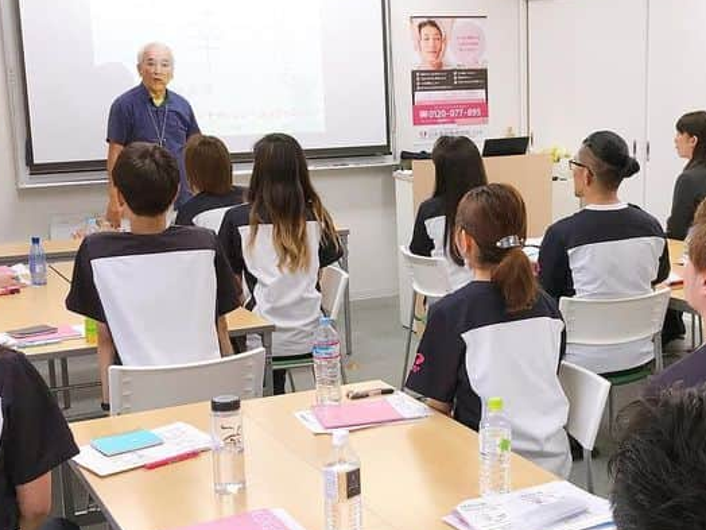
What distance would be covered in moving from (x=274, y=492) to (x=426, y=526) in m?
0.41

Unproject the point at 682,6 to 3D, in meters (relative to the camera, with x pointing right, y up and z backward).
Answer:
(2.23, 1.75, -7.54)

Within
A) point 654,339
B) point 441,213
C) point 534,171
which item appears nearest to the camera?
point 654,339

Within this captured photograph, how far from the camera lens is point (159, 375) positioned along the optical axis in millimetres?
3462

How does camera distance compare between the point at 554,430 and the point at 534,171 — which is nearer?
the point at 554,430

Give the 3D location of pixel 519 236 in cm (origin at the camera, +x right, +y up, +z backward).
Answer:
(46, 8, -313)

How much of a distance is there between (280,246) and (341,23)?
12.4ft

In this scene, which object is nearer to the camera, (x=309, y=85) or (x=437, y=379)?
(x=437, y=379)

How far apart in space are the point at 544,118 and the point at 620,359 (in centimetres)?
489

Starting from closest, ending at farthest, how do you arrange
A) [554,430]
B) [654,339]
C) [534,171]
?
1. [554,430]
2. [654,339]
3. [534,171]

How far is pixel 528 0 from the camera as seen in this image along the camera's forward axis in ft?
29.1

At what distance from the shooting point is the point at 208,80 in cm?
798

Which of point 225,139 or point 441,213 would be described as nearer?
point 441,213

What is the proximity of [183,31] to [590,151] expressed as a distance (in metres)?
4.14

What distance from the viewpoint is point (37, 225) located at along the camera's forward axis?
7663mm

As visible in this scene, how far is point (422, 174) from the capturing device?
7.12 meters

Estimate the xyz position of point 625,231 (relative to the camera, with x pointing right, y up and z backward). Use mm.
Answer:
(1095, 137, -4459)

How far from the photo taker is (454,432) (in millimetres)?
2930

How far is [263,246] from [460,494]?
102 inches

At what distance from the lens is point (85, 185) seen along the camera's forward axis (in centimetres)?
773

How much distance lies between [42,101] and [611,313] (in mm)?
4545

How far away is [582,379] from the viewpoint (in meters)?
3.10

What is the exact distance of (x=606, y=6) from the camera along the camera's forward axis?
8.20m
